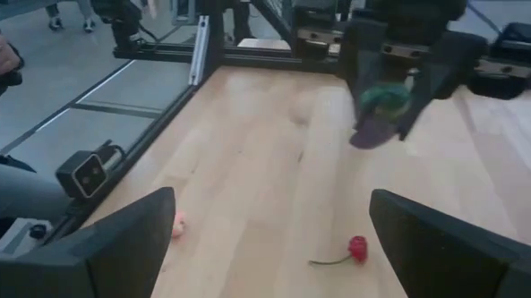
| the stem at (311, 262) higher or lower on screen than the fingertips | Lower |
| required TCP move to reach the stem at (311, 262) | Right 0.057 m; down 0.145 m; forward 0.141 m |
